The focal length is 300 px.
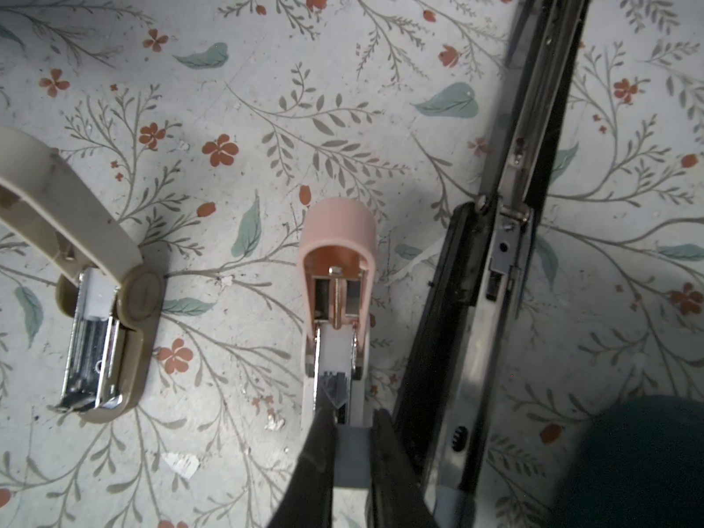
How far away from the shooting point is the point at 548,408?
0.463ft

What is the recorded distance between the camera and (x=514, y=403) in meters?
0.141

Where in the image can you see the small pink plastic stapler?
(338, 255)

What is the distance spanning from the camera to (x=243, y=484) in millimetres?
136

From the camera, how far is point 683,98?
0.516 feet

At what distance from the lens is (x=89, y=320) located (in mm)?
122

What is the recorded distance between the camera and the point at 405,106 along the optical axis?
0.506 feet

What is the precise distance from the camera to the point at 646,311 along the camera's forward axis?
0.479 feet

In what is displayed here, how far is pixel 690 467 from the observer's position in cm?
9.4

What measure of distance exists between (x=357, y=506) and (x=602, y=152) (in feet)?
0.671

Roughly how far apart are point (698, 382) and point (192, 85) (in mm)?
288

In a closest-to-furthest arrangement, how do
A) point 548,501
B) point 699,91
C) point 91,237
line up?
point 91,237 < point 548,501 < point 699,91

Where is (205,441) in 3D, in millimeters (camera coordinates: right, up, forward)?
(-67, -75, 137)

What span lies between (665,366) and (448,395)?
0.118 m

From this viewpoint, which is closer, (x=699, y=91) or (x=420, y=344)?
(x=420, y=344)

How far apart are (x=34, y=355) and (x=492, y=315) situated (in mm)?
206

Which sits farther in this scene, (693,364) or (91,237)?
(693,364)

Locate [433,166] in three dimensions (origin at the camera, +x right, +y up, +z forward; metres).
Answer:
(0.042, 0.047, 0.151)
